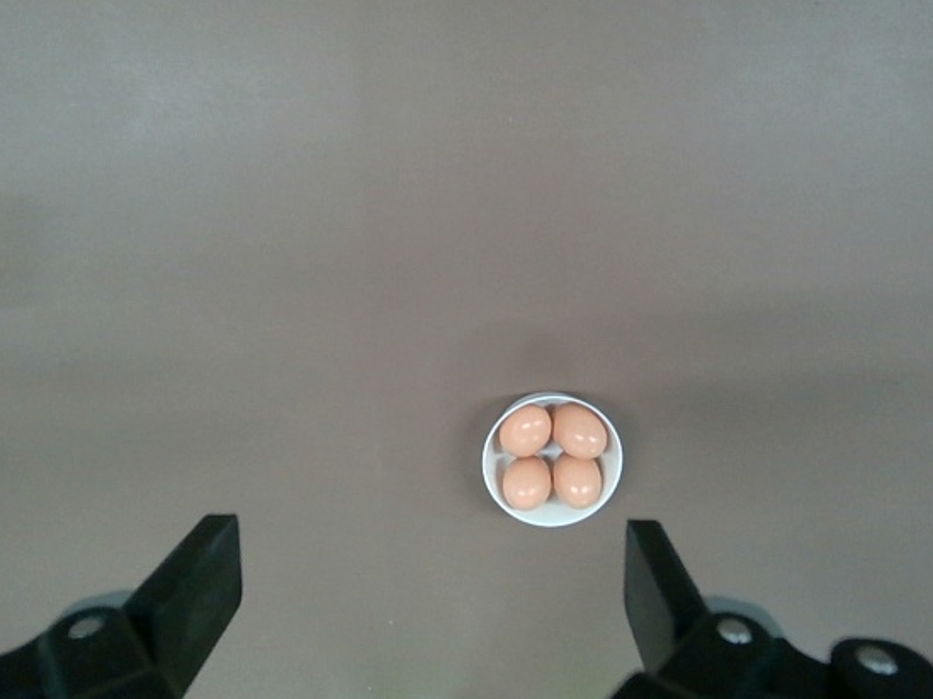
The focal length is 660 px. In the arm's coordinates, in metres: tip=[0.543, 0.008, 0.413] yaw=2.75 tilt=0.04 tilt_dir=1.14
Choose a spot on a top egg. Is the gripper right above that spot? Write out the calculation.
Top egg: pixel (524, 431)
Where the gripper would land: (465, 287)
Offset right in the picture ≈ 0.049 m
Offset up in the picture ≈ -0.115 m
Picture right, in the arm's axes = (cos(yaw), sin(yaw)) = (cos(2.75), sin(2.75)) = (-0.924, 0.382)
Picture up, in the arm's axes = (-sin(yaw), cos(yaw)) = (-0.382, -0.924)
Move = offset right · picture right + offset up · picture up = 0.049 · (-0.924, 0.382) + (-0.115) · (-0.382, -0.924) = (-0.001, 0.125) m
Goal = tip + move = (0.543, 0.008) + (-0.001, 0.125) = (0.542, 0.133) m
Distance to move = √((-0.001)² + 0.125²) = 0.125 m
Lined up (within 0.02 m)? 0.125 ≥ 0.02, so no
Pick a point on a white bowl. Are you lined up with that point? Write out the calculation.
White bowl: pixel (554, 512)
Where the gripper would land: (465, 287)
Offset right in the picture ≈ 0.075 m
Offset up in the picture ≈ -0.190 m
Picture right, in the arm's axes = (cos(yaw), sin(yaw)) = (cos(2.75), sin(2.75)) = (-0.924, 0.382)
Picture up, in the arm's axes = (-sin(yaw), cos(yaw)) = (-0.382, -0.924)
Move = offset right · picture right + offset up · picture up = 0.075 · (-0.924, 0.382) + (-0.190) · (-0.382, -0.924) = (0.003, 0.204) m
Goal = tip + move = (0.543, 0.008) + (0.003, 0.204) = (0.546, 0.212) m
Distance to move = √(0.003² + 0.204²) = 0.204 m
Lined up (within 0.02 m)? 0.204 ≥ 0.02, so no
